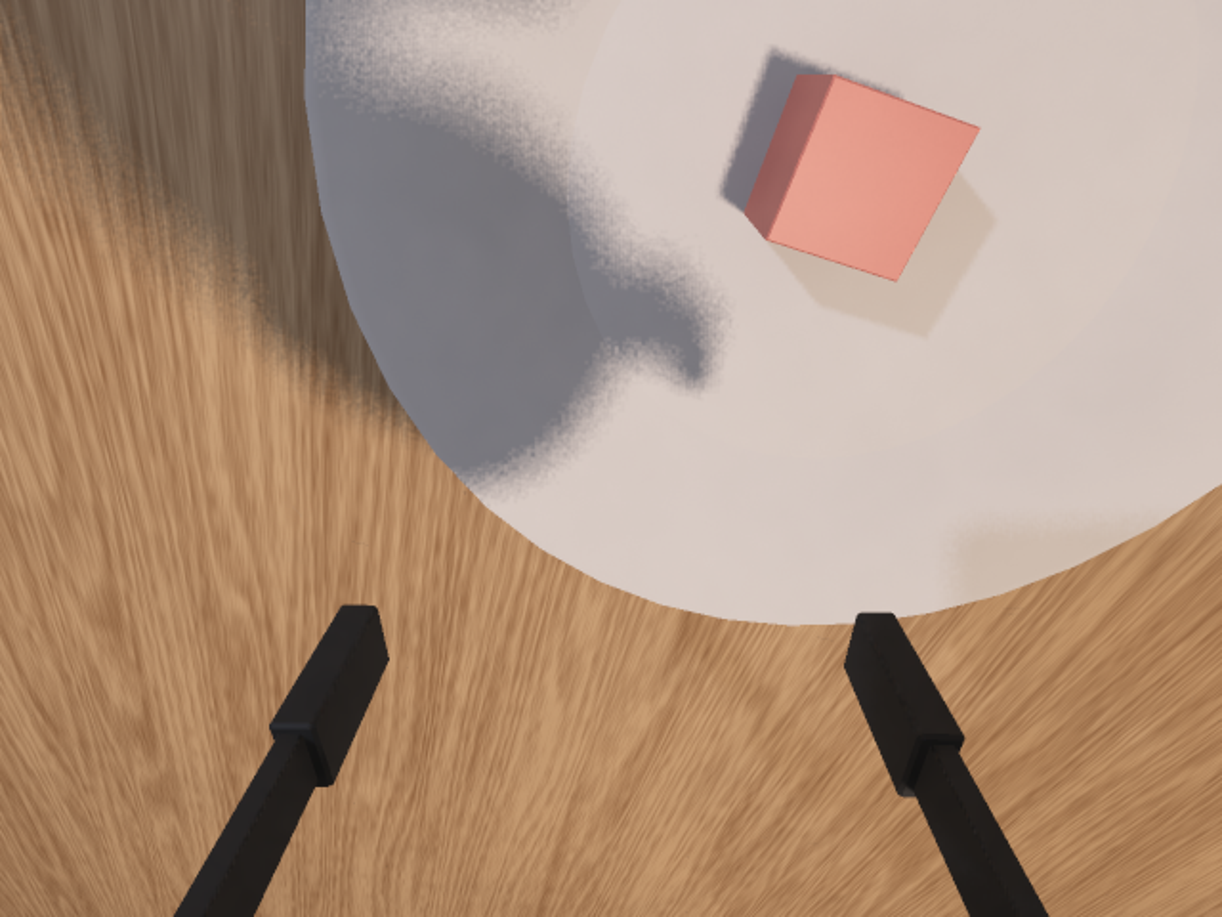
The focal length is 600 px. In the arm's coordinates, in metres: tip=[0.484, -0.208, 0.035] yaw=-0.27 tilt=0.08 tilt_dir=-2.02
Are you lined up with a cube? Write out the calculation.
Cube: pixel (856, 174)
Spot straight below the gripper: (622, 398)
Error right in the picture ~ 0.046 m
Error up in the picture ~ 0.063 m
Picture right, in the arm's axes = (cos(yaw), sin(yaw)) = (cos(-0.27), sin(-0.27)) = (0.964, -0.267)
Picture up, in the arm's axes = (-sin(yaw), cos(yaw)) = (0.267, 0.964)
Move = error right * picture right + error up * picture up = 0.046 * (0.964, -0.267) + 0.063 * (0.267, 0.964) = (0.061, 0.048) m
Goal = tip + move = (0.484, -0.208) + (0.061, 0.048) = (0.545, -0.160) m
Distance to move = sqrt(0.061**2 + 0.048**2) = 0.078 m
Lined up (within 0.02 m)? 0.078 >= 0.02, so no
